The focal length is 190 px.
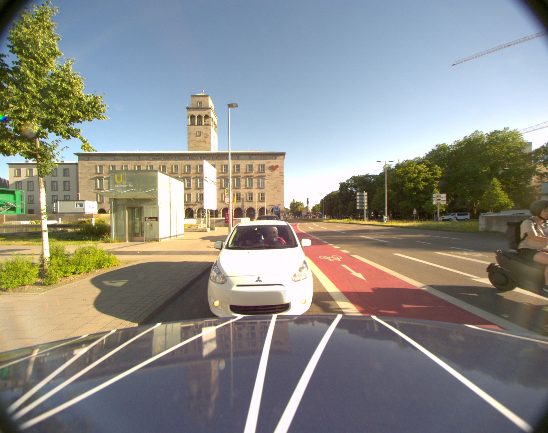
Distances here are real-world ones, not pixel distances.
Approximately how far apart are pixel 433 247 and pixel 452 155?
230 ft

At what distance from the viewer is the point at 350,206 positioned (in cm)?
7352

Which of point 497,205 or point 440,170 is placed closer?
point 497,205

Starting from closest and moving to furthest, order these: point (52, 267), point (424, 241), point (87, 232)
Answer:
1. point (52, 267)
2. point (424, 241)
3. point (87, 232)

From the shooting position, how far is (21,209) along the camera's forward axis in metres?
48.2

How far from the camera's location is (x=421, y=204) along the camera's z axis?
53013 millimetres

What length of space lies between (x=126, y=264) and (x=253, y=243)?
5.06m

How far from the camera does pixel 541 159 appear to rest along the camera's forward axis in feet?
160

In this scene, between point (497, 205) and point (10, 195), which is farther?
point (10, 195)

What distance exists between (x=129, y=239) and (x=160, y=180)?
4007mm

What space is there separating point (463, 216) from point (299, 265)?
195 ft

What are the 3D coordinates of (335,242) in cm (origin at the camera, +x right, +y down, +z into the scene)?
(370, 143, 1171)

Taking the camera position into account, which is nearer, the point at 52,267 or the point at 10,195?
the point at 52,267

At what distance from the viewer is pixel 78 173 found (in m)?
58.7

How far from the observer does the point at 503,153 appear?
55.0 meters

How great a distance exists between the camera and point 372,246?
9.78 metres

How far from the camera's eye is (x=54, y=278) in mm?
4507

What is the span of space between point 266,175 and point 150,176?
4588cm

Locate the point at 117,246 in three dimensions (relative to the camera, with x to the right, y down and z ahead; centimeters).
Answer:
(-870, 153, 1058)

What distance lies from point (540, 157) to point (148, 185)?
84935 millimetres

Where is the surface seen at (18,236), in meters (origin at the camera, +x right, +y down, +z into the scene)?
(-17.34, 1.22, 12.99)

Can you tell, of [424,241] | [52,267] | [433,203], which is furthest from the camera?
[433,203]

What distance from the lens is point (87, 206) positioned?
4469 centimetres
